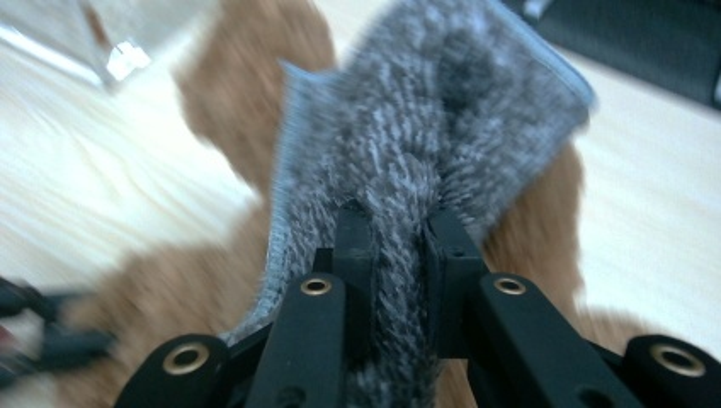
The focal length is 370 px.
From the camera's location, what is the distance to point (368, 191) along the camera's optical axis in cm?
9.2

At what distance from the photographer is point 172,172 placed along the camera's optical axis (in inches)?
10.70

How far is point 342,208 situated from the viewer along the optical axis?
0.095m

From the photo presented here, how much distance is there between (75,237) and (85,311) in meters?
0.086

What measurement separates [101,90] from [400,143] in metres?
0.320

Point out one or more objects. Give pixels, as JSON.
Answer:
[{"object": "bear", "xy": [247, 77]}]

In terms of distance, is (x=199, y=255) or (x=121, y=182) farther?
(x=121, y=182)

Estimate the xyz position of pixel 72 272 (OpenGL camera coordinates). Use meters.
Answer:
(-0.180, -0.043, -0.230)

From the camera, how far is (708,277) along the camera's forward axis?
10.34 inches

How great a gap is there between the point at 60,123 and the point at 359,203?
31.0 cm

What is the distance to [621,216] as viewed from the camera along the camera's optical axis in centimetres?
28.3

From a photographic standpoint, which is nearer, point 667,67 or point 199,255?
point 199,255

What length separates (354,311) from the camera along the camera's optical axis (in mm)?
76

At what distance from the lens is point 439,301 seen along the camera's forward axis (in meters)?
0.078

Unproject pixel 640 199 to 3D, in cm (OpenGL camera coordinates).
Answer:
(22.4, 0.3, -29.3)

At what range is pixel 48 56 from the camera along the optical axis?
31.6 centimetres

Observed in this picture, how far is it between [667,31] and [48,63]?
80.28 inches

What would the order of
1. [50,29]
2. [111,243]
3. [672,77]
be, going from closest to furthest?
1. [111,243]
2. [50,29]
3. [672,77]
